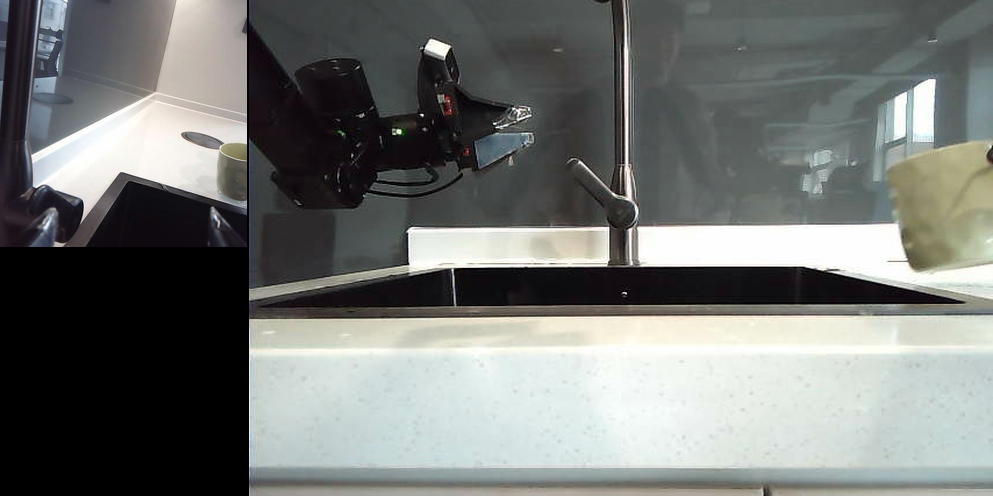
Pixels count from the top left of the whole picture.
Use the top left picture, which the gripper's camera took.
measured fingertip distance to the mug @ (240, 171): 39.8 cm
